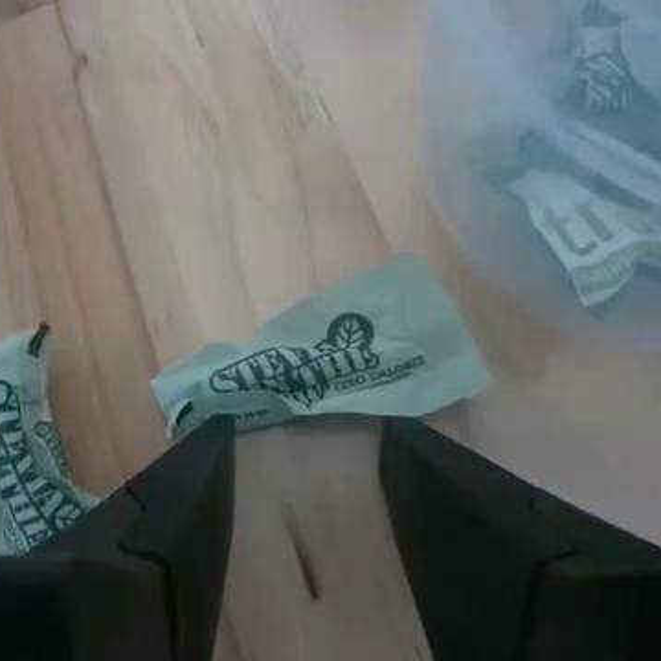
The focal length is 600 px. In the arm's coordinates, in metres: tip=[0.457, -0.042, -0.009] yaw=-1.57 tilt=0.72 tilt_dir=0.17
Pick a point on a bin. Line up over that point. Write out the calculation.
Bin: at (619, 219)
Where the gripper would land: (310, 433)
Error right in the picture ≈ 0.054 m
Error up in the picture ≈ 0.033 m
Picture right, in the arm's axes = (cos(yaw), sin(yaw)) = (cos(-1.57), sin(-1.57)) = (0.001, -1.000)
Picture up, in the arm's axes = (-sin(yaw), cos(yaw)) = (1.000, 0.001)
Move = error right × picture right + error up × picture up = 0.054 × (0.001, -1.000) + 0.033 × (1.000, 0.001) = (0.033, -0.054) m
New position = tip + move = (0.457, -0.042) + (0.033, -0.054) = (0.490, -0.096) m
Length of the move = √(0.033² + (-0.054)²) = 0.063 m
Lined up to begin with (within 0.02 m)? 0.063 ≥ 0.02, so no
